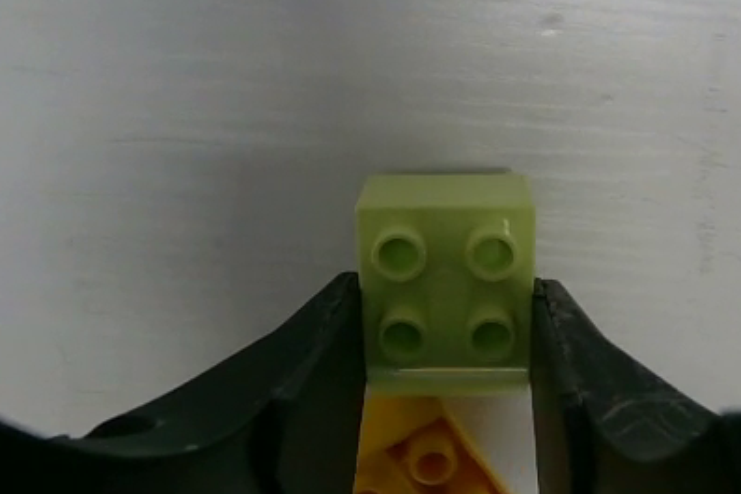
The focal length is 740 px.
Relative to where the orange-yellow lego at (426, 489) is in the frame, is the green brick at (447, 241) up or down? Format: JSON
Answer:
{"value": "up"}
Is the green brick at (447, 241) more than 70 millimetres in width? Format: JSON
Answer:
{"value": false}
